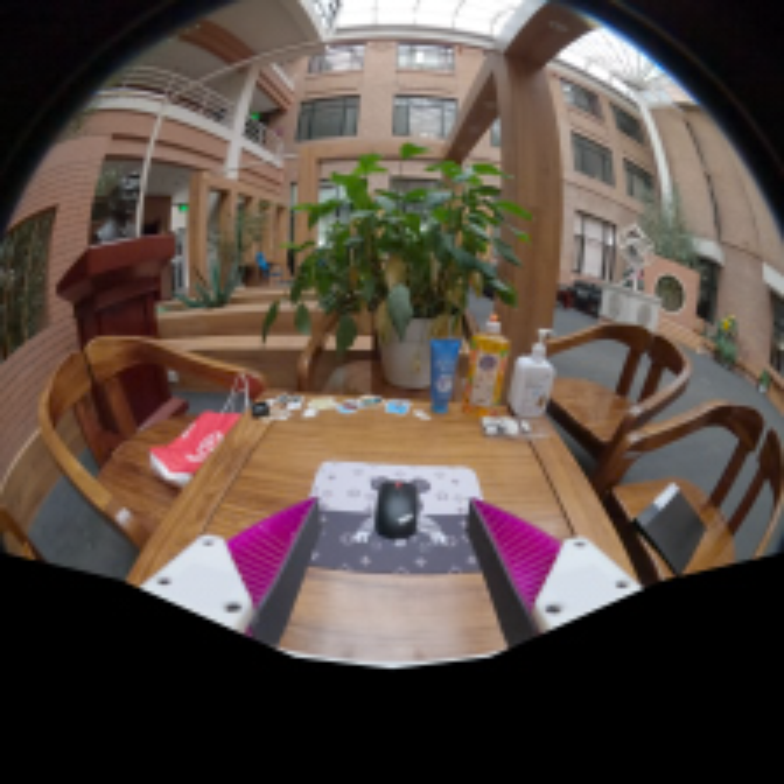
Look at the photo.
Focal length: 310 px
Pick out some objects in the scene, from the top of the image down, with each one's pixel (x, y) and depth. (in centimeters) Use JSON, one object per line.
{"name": "potted green plant", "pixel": [414, 260], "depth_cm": 102.5}
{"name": "blue tube", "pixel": [442, 351], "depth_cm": 60.8}
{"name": "yellow bottle", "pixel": [488, 355], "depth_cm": 59.3}
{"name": "white pump bottle", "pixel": [533, 376], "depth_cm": 60.8}
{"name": "small sticker", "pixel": [397, 407], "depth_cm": 67.7}
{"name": "wooden chair", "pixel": [596, 414], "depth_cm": 100.0}
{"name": "red paper bag", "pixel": [176, 463], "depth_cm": 59.9}
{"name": "black computer mouse", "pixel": [397, 502], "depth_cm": 39.0}

